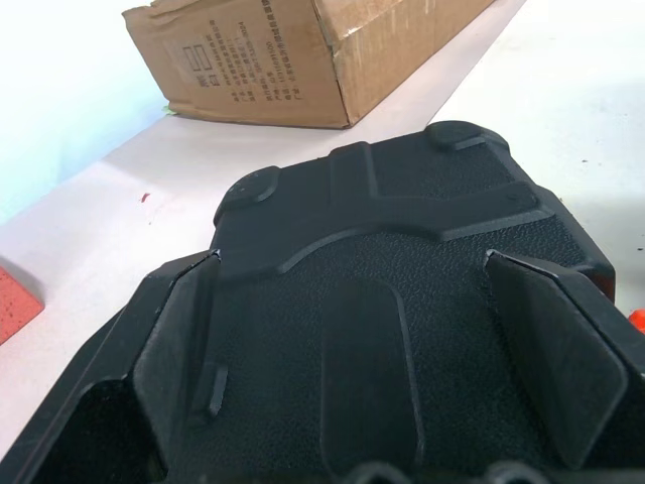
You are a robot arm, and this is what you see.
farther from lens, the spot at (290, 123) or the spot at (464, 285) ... The spot at (290, 123)
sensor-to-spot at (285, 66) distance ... 311 millimeters
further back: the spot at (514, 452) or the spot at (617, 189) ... The spot at (617, 189)
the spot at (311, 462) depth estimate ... 76 millimeters
